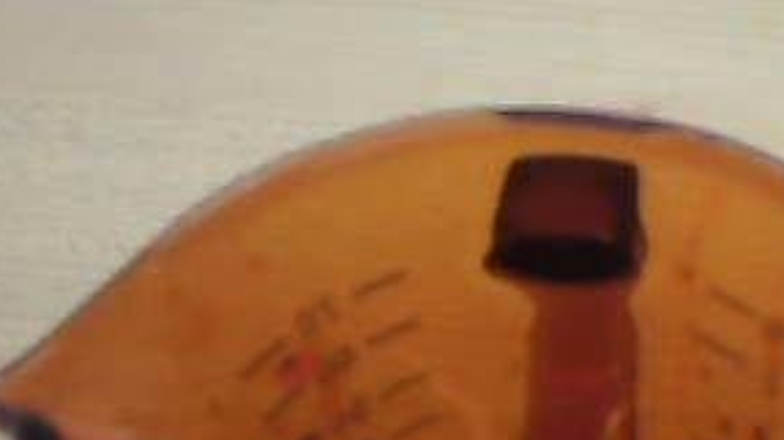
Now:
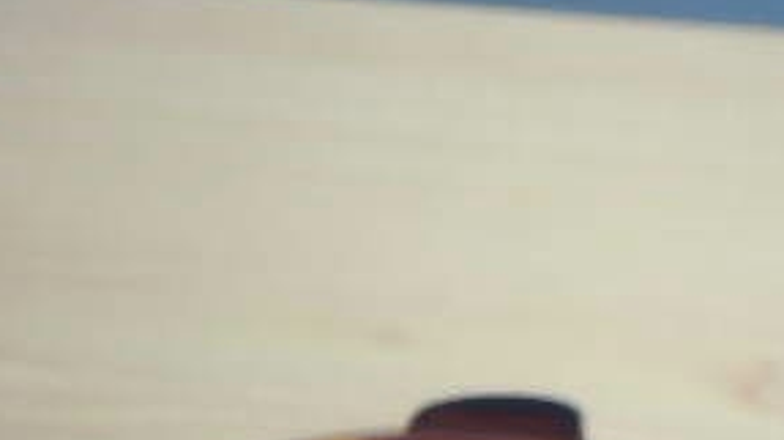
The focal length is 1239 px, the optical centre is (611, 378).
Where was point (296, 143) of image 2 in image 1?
out of view
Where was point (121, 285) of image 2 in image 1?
out of view
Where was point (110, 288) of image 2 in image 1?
out of view
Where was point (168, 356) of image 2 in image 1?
out of view
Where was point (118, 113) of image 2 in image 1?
out of view
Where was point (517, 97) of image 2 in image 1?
out of view
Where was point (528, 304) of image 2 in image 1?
out of view
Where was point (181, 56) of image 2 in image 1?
out of view
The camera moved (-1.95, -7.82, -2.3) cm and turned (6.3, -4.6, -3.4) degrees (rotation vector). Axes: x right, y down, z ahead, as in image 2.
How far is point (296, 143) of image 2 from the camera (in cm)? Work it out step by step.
Match in image 1: out of view, so can't triangulate
Estimated depth ≈ 39.8 cm
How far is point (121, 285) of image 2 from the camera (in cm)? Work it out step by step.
Match in image 1: out of view, so can't triangulate
Estimated depth ≈ 33.9 cm
